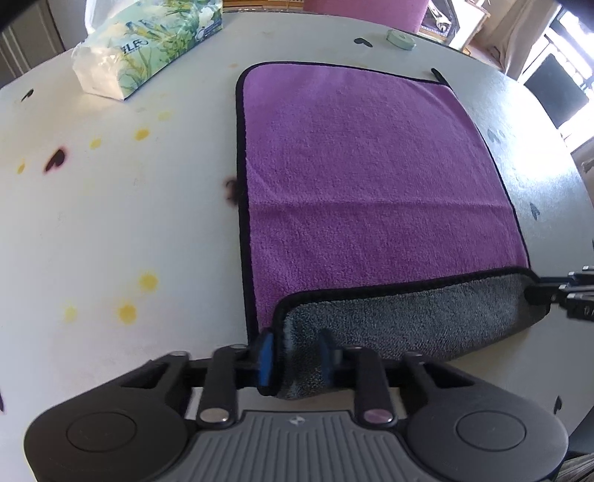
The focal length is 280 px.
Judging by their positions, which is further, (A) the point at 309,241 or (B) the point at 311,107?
(B) the point at 311,107

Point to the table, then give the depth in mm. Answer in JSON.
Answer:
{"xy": [130, 230], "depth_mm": 175}

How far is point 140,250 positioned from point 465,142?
342 millimetres

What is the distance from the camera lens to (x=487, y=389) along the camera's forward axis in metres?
0.06

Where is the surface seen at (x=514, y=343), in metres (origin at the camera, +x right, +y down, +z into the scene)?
(0.213, 0.072, 0.201)

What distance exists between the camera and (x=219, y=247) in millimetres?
183

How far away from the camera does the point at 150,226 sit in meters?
0.18

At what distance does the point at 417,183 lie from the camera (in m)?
0.22

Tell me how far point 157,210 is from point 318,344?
5.74 inches

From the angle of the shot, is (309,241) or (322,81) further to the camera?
(322,81)

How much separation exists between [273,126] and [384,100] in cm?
13.0

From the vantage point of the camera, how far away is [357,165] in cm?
21.2

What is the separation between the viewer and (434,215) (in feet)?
0.70

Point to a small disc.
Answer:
(401, 39)

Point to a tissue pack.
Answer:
[149,45]

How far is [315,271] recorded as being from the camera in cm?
18.4

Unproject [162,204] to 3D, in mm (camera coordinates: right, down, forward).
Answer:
(-98, -48, 184)

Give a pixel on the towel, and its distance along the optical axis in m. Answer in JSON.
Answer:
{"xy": [371, 178], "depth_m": 0.211}

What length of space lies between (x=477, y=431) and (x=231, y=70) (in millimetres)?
328

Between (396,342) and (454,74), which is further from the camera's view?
(454,74)

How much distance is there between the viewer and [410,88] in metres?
0.26
